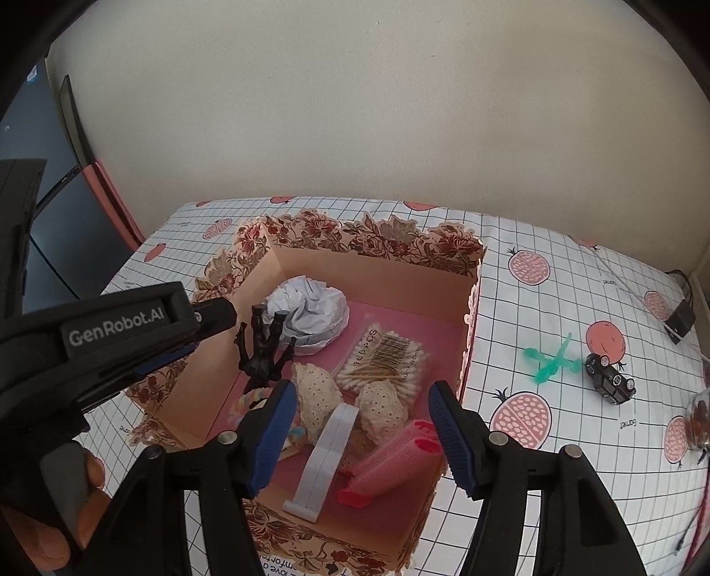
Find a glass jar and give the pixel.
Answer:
(699,419)

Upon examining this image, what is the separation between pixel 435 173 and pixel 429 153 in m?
0.04

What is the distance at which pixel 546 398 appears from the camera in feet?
0.69

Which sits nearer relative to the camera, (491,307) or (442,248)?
(442,248)

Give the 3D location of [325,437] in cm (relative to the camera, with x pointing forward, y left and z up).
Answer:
(18.0, 2.4, -8.9)

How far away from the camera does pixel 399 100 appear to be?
0.35m

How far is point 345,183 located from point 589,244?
48.3 cm

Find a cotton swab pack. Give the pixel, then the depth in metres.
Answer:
[386, 361], 0.231 metres

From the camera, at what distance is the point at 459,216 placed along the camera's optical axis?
0.39m

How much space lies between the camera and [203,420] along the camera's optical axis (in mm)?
233

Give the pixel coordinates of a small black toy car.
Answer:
[610,379]

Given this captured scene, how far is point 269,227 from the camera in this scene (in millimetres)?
269

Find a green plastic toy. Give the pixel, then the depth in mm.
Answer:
(550, 361), 232 mm

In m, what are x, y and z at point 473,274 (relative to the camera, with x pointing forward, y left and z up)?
(0.220, -0.098, 0.033)

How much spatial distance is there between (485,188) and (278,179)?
0.46 meters

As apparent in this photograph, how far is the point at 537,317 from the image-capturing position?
0.877 feet

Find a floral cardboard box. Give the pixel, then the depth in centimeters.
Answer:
(368, 242), 24.4 centimeters

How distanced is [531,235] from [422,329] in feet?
0.82

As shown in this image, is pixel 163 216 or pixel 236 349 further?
pixel 163 216

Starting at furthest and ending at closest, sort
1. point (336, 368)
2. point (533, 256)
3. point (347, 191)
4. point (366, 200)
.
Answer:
1. point (347, 191)
2. point (366, 200)
3. point (533, 256)
4. point (336, 368)

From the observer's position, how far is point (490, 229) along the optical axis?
0.37 m

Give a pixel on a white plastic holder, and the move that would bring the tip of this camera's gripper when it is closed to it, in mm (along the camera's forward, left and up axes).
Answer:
(326, 457), offset (42, 24, -65)

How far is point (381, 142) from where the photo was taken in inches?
16.63
